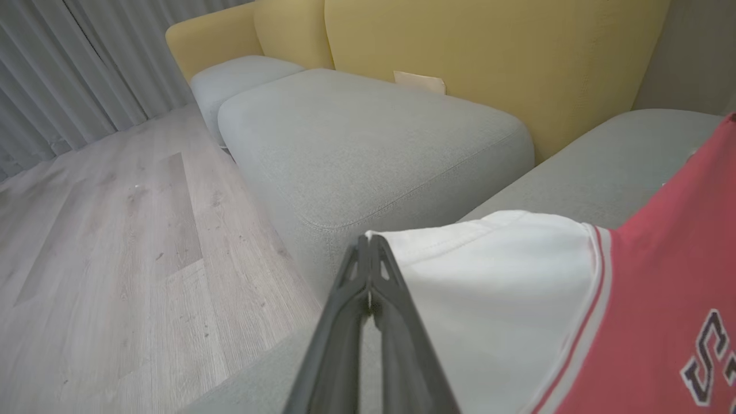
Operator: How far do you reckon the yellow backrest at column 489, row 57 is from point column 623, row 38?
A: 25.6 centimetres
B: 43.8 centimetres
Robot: A: 25.6 centimetres
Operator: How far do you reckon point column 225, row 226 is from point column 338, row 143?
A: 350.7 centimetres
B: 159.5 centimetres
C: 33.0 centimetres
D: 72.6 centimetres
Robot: D: 72.6 centimetres
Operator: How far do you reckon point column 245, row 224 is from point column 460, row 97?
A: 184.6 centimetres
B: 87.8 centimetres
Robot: B: 87.8 centimetres
